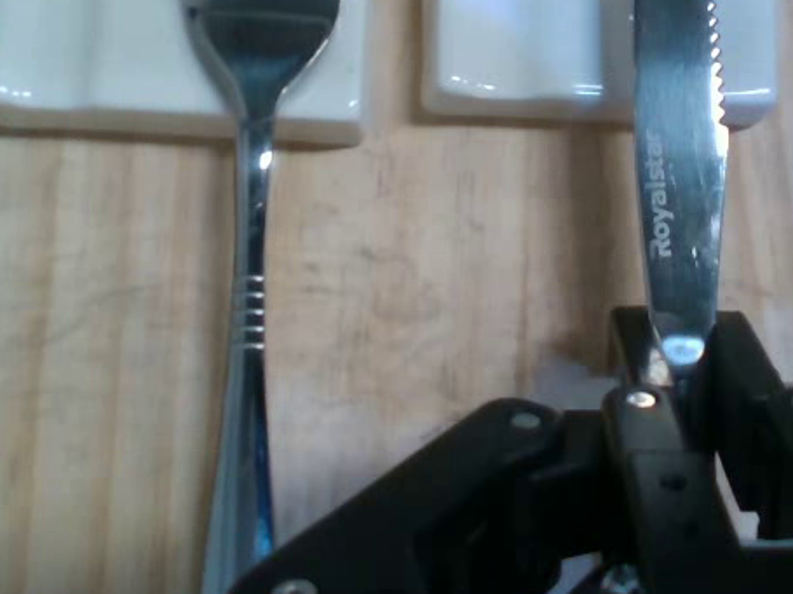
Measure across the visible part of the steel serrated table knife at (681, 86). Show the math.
Actual span ~ 1.4 cm
Edges: (637, 88), (721, 85)
Apparent span = sqrt((721 - 637)**2 + (88 - 85)**2) = 84 px
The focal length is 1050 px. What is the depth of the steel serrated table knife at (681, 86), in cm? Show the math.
Depth = focal length * actual span / apparent span = 1050 * 1.4 / 84 = 17.5 cm
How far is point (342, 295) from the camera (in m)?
0.22
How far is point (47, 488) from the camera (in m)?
0.21
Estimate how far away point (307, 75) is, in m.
0.21
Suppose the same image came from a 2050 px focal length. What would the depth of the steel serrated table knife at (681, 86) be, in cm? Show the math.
Depth = focal length * actual span / apparent span = 2050 * 1.4 / 84 = 34.2 cm
